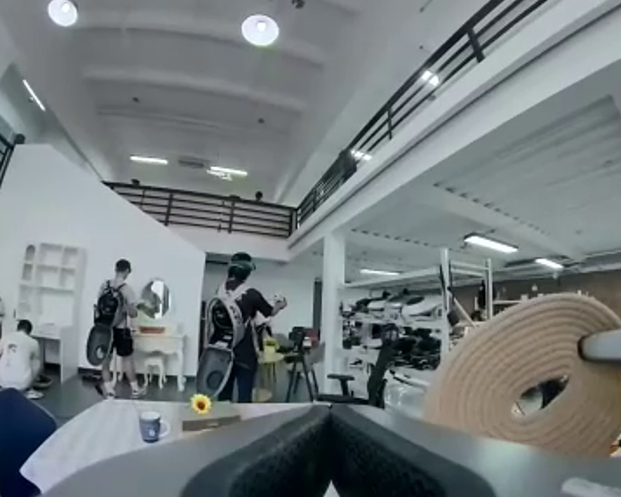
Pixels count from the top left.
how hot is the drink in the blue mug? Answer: can't tell from a photo
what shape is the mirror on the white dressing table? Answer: the mirror is oval.
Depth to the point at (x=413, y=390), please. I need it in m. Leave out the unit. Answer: 2.62
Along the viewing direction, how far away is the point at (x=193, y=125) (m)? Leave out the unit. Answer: 6.76
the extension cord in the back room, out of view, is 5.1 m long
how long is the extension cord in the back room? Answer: the extension cord is 5.1 m long.
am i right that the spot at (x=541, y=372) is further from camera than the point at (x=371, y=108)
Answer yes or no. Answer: no
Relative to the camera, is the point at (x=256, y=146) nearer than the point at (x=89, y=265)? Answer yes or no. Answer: no
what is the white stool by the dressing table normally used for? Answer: it's used for sitting on.
